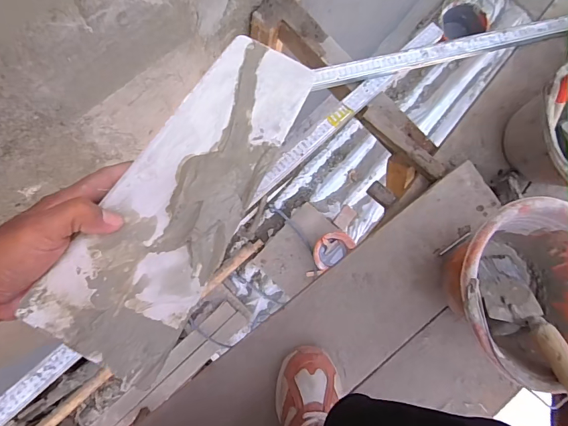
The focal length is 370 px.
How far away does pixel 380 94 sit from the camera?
0.78 meters

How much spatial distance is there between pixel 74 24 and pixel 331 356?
614mm

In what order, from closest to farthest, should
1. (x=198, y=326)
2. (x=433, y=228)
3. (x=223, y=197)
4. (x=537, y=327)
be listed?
(x=223, y=197) → (x=537, y=327) → (x=433, y=228) → (x=198, y=326)

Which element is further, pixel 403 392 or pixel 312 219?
pixel 312 219

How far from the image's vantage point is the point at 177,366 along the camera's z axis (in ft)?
7.62

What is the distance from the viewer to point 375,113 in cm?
71.7

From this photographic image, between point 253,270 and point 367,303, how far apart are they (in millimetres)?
1858

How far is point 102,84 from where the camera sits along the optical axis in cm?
59.4

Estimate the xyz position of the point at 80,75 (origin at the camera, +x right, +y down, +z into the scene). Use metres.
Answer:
(-0.297, -0.200, 0.541)

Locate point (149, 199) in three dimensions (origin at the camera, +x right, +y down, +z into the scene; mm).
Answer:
(-109, -11, 301)

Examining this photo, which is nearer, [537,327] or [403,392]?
[537,327]

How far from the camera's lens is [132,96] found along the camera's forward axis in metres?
0.68

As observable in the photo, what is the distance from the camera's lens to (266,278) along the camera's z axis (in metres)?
2.48

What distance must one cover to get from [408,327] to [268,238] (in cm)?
182.7

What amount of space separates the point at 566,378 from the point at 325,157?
2027 mm

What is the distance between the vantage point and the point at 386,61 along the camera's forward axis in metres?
0.76

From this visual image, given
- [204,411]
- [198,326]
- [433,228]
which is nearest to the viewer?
[204,411]

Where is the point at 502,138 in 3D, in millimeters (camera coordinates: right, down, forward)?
(461, -158, 787)

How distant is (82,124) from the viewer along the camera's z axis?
2.099 ft

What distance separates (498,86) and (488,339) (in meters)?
0.54

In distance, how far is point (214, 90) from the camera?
32.9 cm

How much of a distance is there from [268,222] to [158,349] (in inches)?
85.31

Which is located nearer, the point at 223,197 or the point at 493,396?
the point at 223,197
